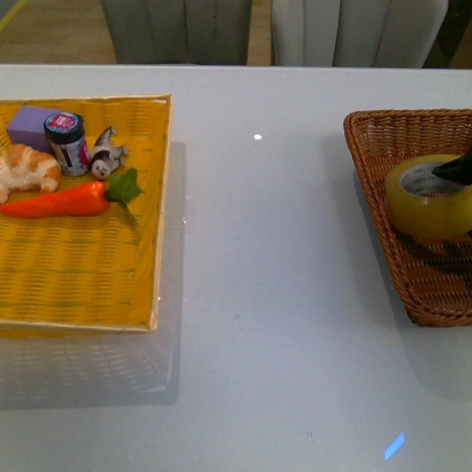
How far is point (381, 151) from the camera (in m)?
0.597
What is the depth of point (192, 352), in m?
0.407
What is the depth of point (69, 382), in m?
0.408
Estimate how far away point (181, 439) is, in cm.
36.6
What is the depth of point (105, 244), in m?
0.499
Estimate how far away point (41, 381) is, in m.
0.405
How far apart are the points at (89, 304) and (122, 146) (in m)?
0.274
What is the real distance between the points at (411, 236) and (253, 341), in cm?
24.7
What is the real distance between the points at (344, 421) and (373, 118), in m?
0.425
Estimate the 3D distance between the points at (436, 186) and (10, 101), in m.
0.655
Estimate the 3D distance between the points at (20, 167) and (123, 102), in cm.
19.0
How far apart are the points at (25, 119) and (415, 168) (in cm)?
55.4
